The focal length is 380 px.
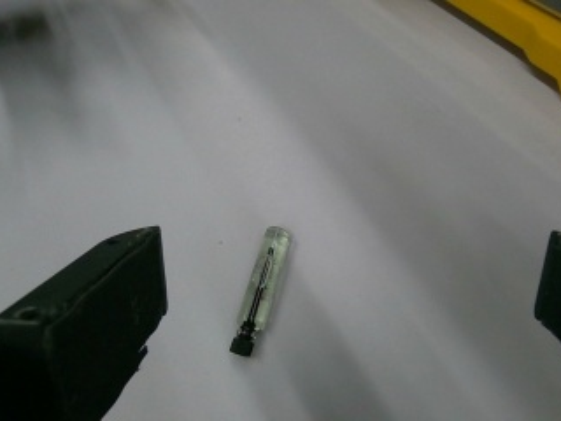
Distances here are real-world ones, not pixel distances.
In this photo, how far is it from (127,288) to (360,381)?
3.76 inches

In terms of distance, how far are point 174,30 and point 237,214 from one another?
16.3 cm

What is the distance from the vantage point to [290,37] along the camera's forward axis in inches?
9.48

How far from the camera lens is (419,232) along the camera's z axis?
15.9 centimetres

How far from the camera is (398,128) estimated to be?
0.19 m

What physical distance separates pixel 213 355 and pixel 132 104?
0.16 m

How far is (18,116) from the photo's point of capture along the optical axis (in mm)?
253

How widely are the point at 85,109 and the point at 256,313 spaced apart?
0.18m

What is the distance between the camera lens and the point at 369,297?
150mm

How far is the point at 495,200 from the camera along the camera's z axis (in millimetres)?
159

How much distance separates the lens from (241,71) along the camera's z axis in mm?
234

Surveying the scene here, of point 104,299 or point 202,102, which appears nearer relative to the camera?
point 104,299

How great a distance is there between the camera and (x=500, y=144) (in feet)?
0.56

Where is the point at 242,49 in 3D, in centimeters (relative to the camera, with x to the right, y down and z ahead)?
(-2.3, -10.2, 24.4)

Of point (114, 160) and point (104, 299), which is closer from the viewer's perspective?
point (104, 299)

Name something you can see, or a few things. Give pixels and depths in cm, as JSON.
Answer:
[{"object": "tube", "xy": [260, 290], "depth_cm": 15.4}]

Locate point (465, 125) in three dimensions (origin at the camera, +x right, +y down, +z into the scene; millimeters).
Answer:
(91, -42, 181)

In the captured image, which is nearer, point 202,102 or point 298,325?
point 298,325
